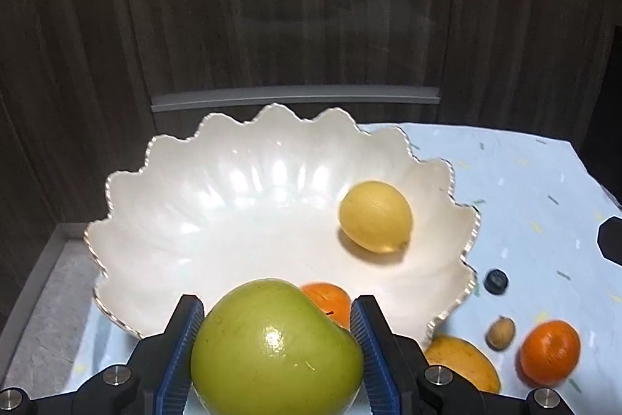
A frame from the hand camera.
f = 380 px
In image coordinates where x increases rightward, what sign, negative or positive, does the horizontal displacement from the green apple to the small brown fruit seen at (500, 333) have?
positive
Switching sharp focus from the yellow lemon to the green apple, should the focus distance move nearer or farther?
nearer
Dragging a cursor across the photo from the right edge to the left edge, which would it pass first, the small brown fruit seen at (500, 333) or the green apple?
the small brown fruit
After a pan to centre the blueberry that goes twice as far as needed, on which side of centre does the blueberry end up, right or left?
left
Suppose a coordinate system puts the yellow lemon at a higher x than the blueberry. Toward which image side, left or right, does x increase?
left
